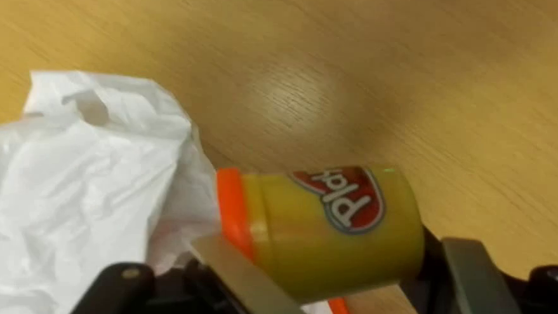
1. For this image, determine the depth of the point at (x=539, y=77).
~14 in.
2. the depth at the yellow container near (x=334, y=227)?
~5 in.
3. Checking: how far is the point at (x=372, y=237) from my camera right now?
~5 in.
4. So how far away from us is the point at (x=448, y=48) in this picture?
~14 in.
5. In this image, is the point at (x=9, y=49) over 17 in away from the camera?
No.
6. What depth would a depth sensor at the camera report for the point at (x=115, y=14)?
~13 in.
